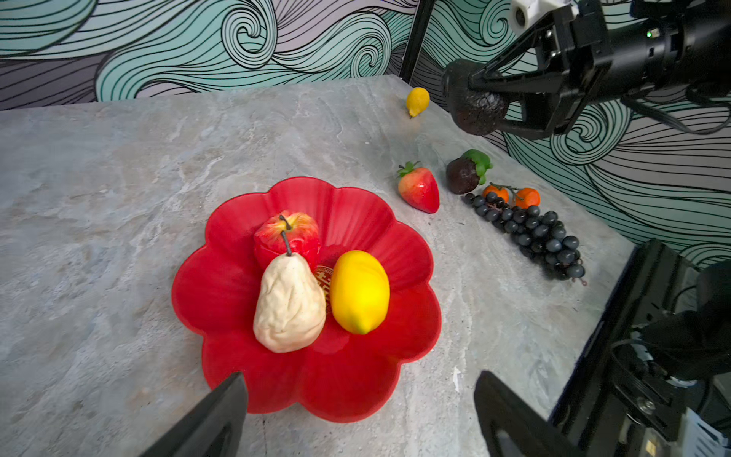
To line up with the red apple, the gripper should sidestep left.
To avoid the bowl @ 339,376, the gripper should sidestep right.
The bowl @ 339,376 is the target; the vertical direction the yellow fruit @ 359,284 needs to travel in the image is down.
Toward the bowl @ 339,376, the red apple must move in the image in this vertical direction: down.
